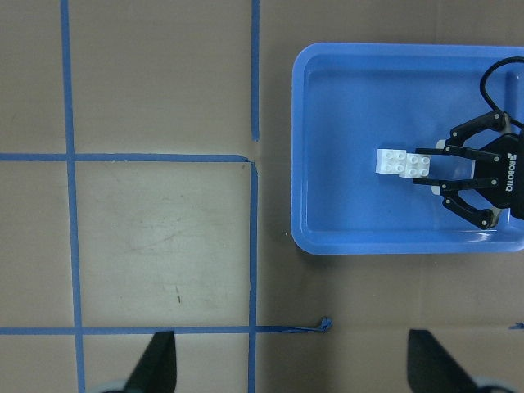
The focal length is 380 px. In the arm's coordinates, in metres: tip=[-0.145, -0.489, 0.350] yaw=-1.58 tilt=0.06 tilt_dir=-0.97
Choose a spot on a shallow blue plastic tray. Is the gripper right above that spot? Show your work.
Shallow blue plastic tray: at (344, 122)
Going straight down, the gripper lands at: (261, 220)
Error right in the picture ≈ 0.114 m
Error up in the picture ≈ 0.129 m
Picture right, in the arm's axes = (cos(yaw), sin(yaw)) = (cos(-1.58), sin(-1.58)) = (-0.009, -1.000)
Picture up, in the arm's axes = (-sin(yaw), cos(yaw)) = (1.000, -0.009)
Move = error right × picture right + error up × picture up = 0.114 × (-0.009, -1.000) + 0.129 × (1.000, -0.009) = (0.128, -0.115) m
Target = tip + move = (-0.145, -0.489) + (0.128, -0.115) = (-0.017, -0.604) m
Length of the move = √(0.128² + (-0.115)²) = 0.172 m
Lined up (within 0.02 m)? 0.172 ≥ 0.02, so no
